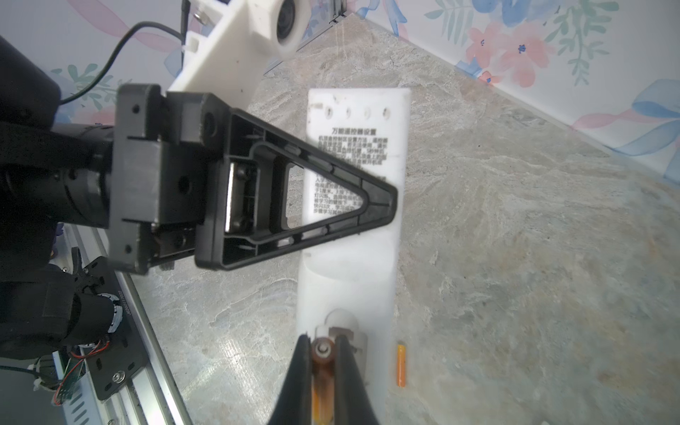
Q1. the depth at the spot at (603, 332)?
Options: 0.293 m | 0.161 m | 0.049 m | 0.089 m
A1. 0.293 m

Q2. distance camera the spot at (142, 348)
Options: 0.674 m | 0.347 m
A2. 0.347 m

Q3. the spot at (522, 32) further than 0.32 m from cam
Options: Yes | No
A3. Yes

